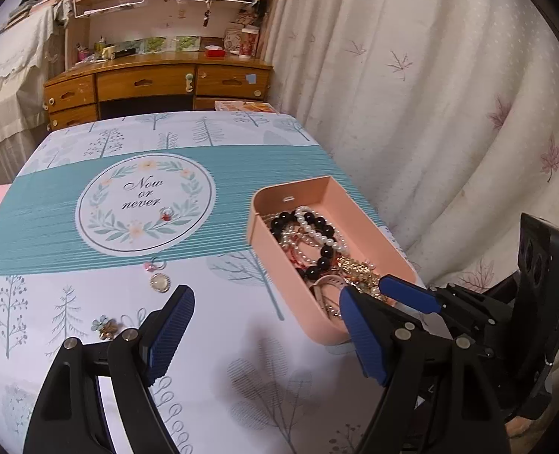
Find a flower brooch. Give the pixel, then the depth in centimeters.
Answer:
(104, 327), 14.8 centimeters

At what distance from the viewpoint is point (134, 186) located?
0.274m

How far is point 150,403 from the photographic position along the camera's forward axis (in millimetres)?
42

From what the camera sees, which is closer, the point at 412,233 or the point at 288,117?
the point at 412,233

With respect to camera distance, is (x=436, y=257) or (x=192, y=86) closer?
(x=436, y=257)

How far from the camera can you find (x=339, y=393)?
16.3 cm

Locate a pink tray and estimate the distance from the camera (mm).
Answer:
(273, 258), 214 mm

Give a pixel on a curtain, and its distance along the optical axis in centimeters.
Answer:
[441,119], 32.1 centimeters

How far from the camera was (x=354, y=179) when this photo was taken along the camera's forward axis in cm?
53.2

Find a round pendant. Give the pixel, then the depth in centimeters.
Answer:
(158, 281), 19.8 centimeters

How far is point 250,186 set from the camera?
0.330 meters

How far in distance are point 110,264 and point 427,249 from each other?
18.02 inches

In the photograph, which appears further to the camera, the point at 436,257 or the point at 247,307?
the point at 436,257

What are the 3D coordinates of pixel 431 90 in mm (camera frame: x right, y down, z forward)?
(303, -263, 314)

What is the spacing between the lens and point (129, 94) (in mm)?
766

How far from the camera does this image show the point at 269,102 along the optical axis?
1.029m

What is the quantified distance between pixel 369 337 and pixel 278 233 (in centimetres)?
18.5

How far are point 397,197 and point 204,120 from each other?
478 millimetres

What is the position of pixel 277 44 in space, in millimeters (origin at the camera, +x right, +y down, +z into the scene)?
(2, -911, 874)

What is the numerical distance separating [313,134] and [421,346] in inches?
28.38

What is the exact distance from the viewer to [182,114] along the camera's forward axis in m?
0.464

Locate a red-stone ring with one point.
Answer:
[166,214]
